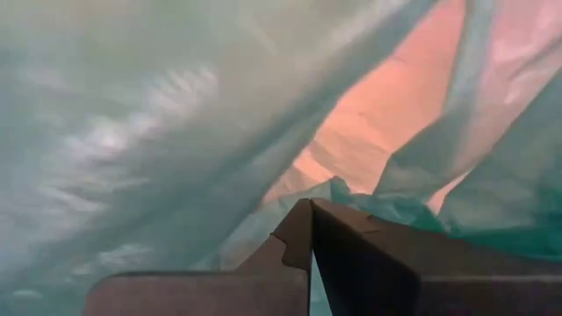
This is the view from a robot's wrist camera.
Quick one: depth of point (298, 209) in inches? Write numbers in words.
four inches
Distance from point (342, 211) to point (214, 289) in inches? Write numbers in words.
two inches
camera-to-point (342, 211) minus camera-to-point (439, 291) in inches? Write numbers in words.
two inches
Work out which of point (324, 207) and point (214, 289) is closer to the camera.
point (214, 289)
Does point (212, 283) lie beyond 0.7 inches of the camera? (yes/no)
yes
